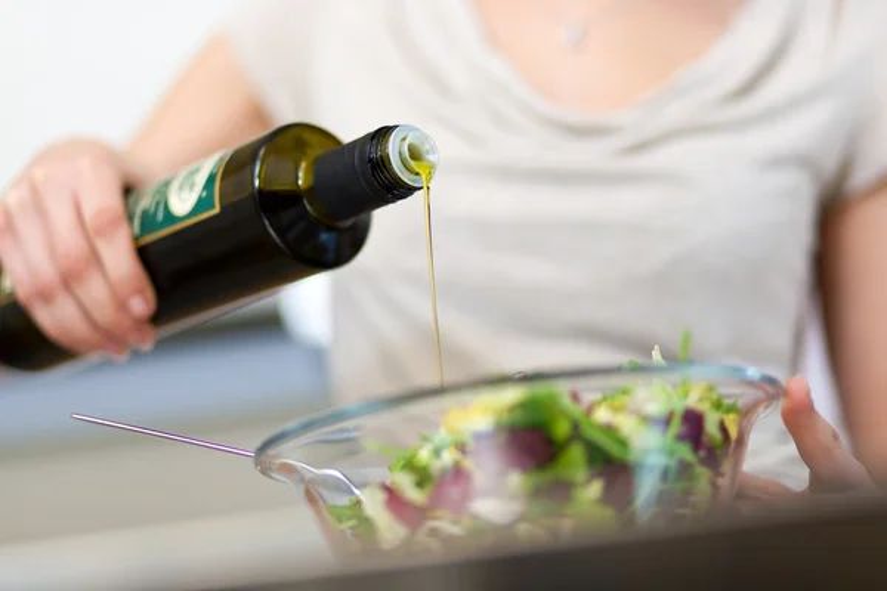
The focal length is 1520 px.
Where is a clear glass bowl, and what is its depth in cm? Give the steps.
Position in the image: (522, 457)
Edges: (265, 475), (775, 404)
Size in pixels = √((775 - 265)² + (475 - 404)²) = 515 px
True size ≈ 23.6 cm
Depth = focal length · true size / size in pixels = 1520 · 23.6 / 515 = 69.7 cm
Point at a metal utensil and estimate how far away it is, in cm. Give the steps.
Position in the image: (281, 467)
Edges: (74, 414), (358, 491)
Size in pixels = √((358 - 74)² + (491 - 414)²) = 294 px
True size ≈ 14.5 cm
Depth = focal length · true size / size in pixels = 1520 · 14.5 / 294 = 75.0 cm
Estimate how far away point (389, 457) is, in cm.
73.1
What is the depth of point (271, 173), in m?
0.955
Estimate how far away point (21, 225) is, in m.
1.095
